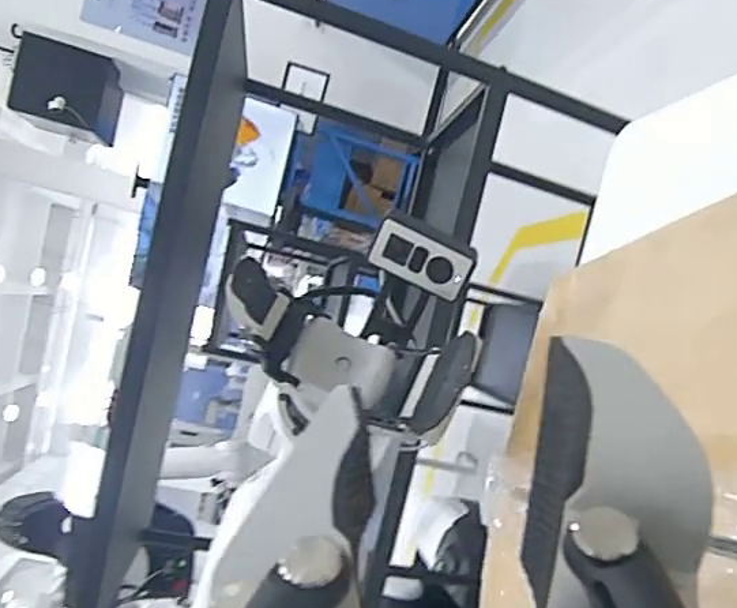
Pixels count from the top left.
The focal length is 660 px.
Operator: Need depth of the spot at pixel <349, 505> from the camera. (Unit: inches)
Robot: I'd estimate 4.0 in.
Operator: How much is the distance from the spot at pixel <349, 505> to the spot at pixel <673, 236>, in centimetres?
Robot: I'd say 19.2 cm.
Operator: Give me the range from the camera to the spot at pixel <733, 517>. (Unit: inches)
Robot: About 6.9 in.
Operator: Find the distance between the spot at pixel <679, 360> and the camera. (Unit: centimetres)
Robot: The camera is 21.8 cm from the spot at pixel <679, 360>.
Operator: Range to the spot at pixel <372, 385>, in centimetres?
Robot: Depth: 37.9 cm.
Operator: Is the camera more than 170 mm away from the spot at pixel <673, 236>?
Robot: Yep.
